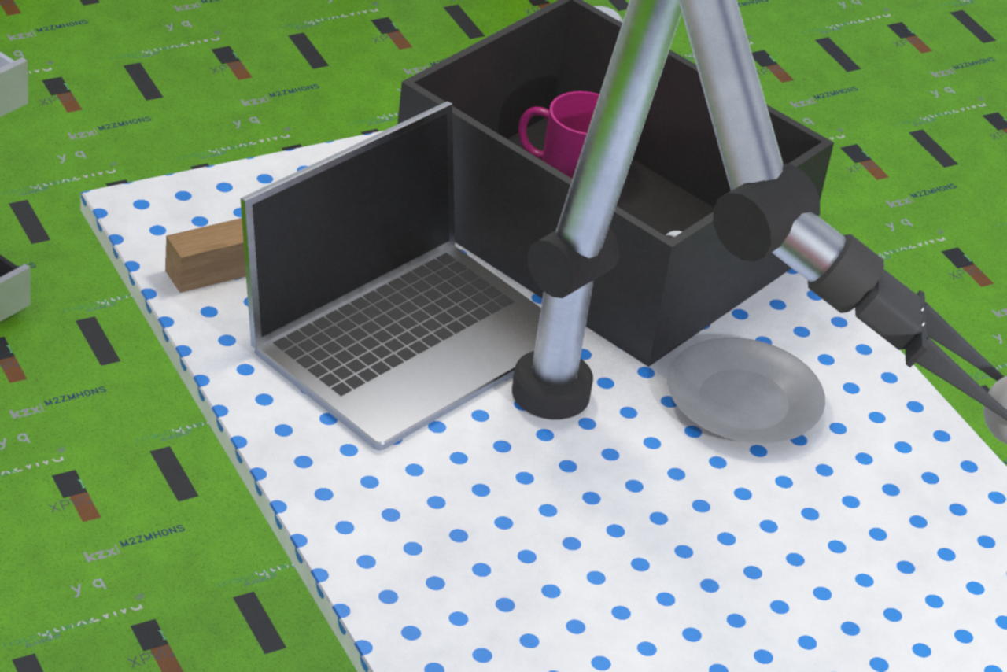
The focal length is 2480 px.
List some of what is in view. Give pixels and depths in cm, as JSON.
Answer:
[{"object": "laptop", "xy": [378, 286], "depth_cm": 280.1}, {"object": "plate", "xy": [746, 390], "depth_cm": 274.5}]

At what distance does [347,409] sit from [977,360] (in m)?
0.706

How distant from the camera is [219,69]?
477.2cm

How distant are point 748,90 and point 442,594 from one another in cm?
60.5

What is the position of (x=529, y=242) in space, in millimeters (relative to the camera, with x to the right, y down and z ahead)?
(30, -106, 2809)

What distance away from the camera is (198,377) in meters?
2.667

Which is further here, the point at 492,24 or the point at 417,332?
the point at 492,24

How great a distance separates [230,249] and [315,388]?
0.216 metres

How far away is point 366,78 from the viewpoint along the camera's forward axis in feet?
15.765

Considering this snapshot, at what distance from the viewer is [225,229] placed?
2.787 m

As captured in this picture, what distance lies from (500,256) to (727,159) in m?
0.682

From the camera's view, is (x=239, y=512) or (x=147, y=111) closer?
(x=239, y=512)

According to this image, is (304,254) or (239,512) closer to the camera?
(304,254)

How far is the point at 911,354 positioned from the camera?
2173 millimetres

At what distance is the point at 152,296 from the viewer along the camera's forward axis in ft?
9.061

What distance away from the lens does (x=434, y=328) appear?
2.753 metres

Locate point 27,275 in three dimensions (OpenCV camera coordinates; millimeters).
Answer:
(-787, -100, 4104)

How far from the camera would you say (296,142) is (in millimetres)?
4619
